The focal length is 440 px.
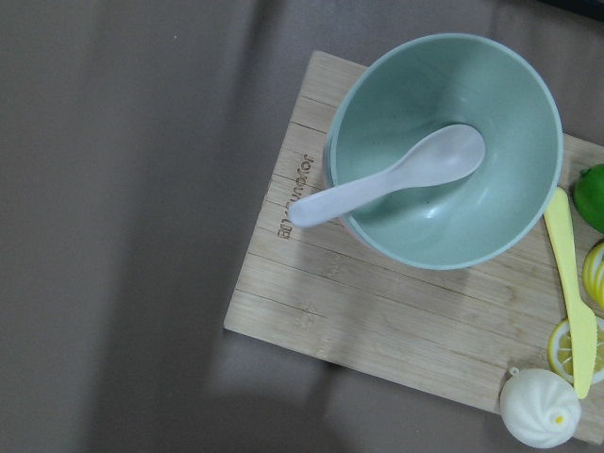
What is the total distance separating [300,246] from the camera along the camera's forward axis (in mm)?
352

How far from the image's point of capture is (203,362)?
1.171 feet

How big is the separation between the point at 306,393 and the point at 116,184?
0.760ft

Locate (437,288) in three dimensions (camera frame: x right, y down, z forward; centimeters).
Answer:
(10.9, 5.2, 35.6)

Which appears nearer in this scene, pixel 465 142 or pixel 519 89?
pixel 519 89

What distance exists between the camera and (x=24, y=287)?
35.4 centimetres

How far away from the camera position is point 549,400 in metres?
0.33

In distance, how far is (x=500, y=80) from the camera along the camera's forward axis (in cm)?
26.2

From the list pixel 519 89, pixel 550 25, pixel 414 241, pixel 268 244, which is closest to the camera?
pixel 519 89

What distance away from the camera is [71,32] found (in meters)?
0.36

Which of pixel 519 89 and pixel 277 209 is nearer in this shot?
pixel 519 89

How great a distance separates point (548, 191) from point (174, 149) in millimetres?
275

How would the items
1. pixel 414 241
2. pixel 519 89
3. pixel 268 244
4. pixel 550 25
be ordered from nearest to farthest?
1. pixel 519 89
2. pixel 414 241
3. pixel 268 244
4. pixel 550 25

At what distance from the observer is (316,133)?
35.5 centimetres

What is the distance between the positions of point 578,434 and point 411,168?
0.897 feet

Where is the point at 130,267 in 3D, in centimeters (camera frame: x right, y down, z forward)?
(-14.1, 3.5, 35.7)

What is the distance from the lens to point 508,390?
344mm

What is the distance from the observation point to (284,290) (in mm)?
352

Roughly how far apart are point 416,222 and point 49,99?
0.31m

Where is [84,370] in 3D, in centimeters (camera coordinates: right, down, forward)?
(-17.8, 11.8, 35.4)

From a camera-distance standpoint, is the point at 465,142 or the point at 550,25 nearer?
the point at 465,142

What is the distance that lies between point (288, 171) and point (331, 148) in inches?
4.16

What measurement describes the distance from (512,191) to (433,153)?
0.06 metres
